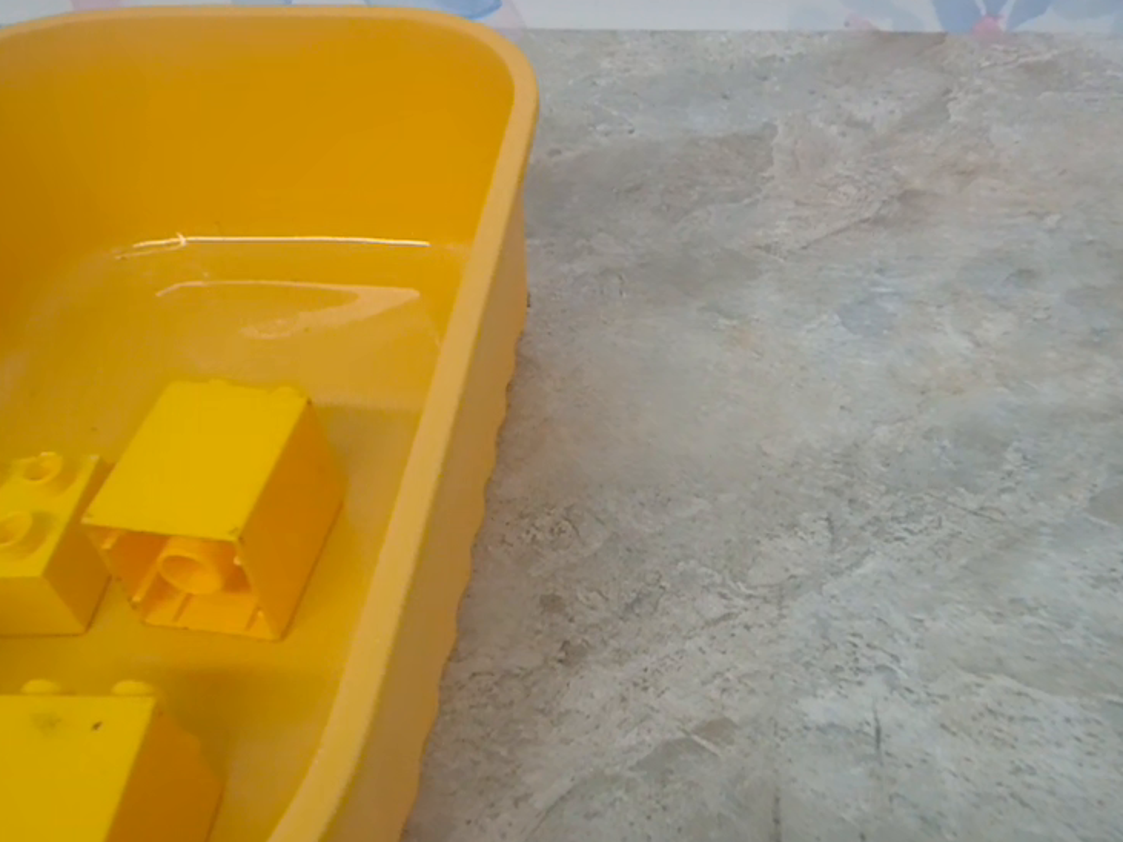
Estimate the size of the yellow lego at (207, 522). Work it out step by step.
Physical size ≈ 5.2 cm
Edges: (162, 624), (269, 388)
Size in the image = sqrt((269 - 162)^2 + (624 - 388)^2) = 259 px
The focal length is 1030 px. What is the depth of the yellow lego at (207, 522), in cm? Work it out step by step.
Distance = focal length * physical size / size in the image = 1030 * 5.2 / 259 = 20.7 cm
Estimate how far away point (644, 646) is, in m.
0.215
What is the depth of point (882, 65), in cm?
37.8
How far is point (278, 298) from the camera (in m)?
0.293
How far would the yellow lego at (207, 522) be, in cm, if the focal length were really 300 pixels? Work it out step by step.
Distance = focal length * physical size / size in the image = 300 * 5.2 / 259 = 6.0 cm
